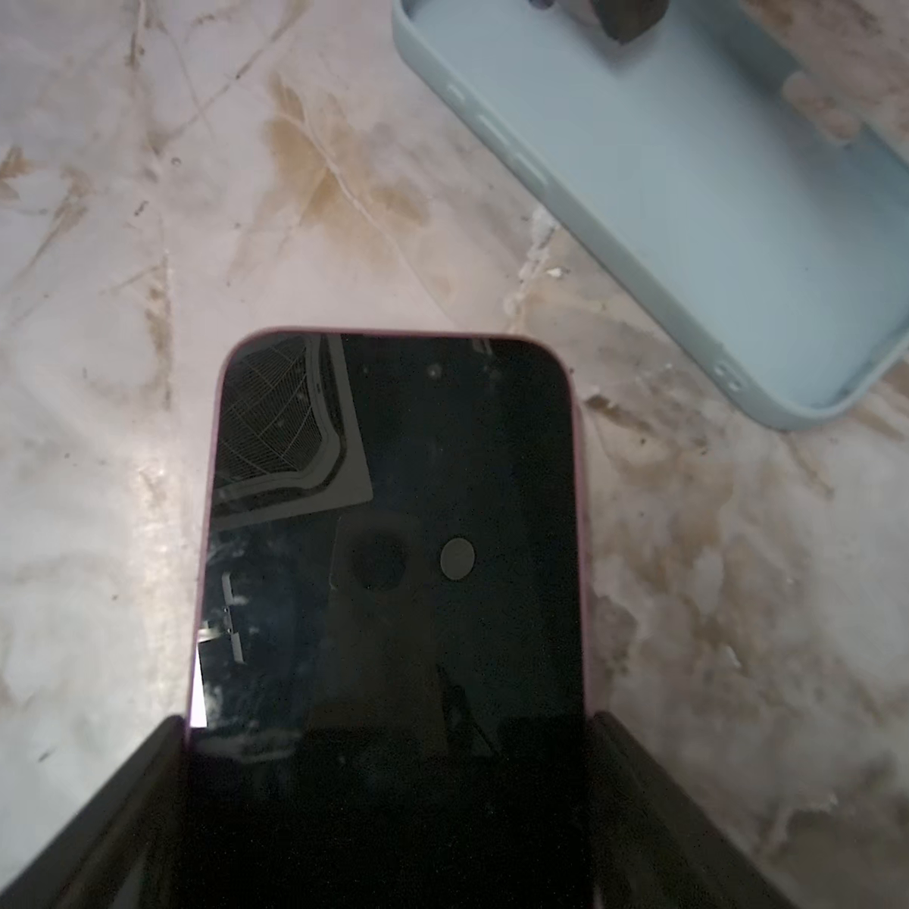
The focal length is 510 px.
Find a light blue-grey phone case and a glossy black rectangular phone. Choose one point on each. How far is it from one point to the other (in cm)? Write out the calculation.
Light blue-grey phone case: pixel (795, 254), depth ≈ 13.0 cm
Glossy black rectangular phone: pixel (386, 771), depth ≈ 9.1 cm
Gap across the image ≈ 14.4 cm
Depth gap = 13.0 − 9.1 = 3.9 cm
Total distance = √(gap across the image² + depth gap²) = √(14.4² + 3.9²) = 14.9 cm
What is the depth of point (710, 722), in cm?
10.3
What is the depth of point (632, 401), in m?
0.119
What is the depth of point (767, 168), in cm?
13.6
